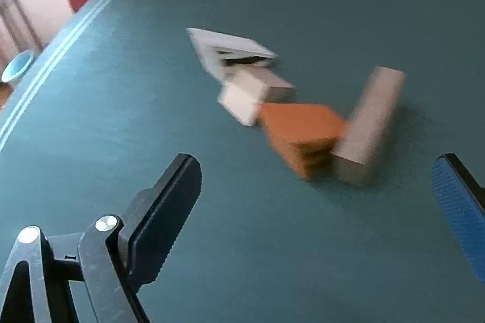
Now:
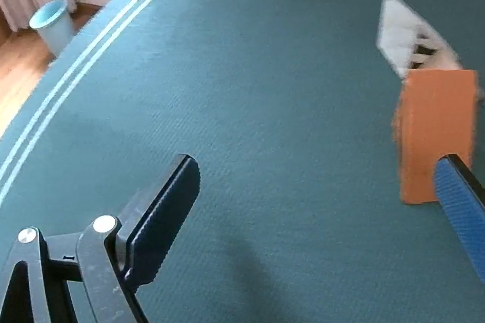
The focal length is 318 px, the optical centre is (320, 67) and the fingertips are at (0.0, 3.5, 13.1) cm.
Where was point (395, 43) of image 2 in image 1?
[207, 60]
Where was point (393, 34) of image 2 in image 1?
[203, 52]
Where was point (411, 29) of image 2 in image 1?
[212, 48]
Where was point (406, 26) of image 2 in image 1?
[209, 47]
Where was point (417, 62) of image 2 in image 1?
[229, 73]
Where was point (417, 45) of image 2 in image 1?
[223, 59]
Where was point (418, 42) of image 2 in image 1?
[223, 57]
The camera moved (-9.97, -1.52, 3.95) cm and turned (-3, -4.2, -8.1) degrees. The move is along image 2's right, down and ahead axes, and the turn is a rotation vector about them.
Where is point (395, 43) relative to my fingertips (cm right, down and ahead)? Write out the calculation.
Same point in image 1: (207, 60)
Lens distortion: small
With the camera's turn undone = (207, 60) rotated by (3, 4.2, 8.1) degrees = (235, 30)
Disparity in x = 235 - 395 = -160 px
Pixels from centre = 235 - 320 = -85 px
Depth = (focal length * move right - pixels from centre * move ahead) / disparity = (318 * (-9.97) - (-85) * 3.95) / (-160) = (-3170.46 - (-335.75)) / (-160) = -2834.71 / (-160) = 17.7 cm
Right of the camera = (x - centre x) * depth / focal length = (395 - 320) * 17.7 / 318 = 4.2 cm
Down from the camera = (y - centre y) * depth / focal length = (43 - 67) * 17.7 / 318 = -1.3 cm
From the fingertips = (right, down, depth) - fingertips = (4.2, -1.3, 17.7) - (0.0, 3.5, 13.1) = (4.2, -4.8, 4.6) cm
Between the fingers? no
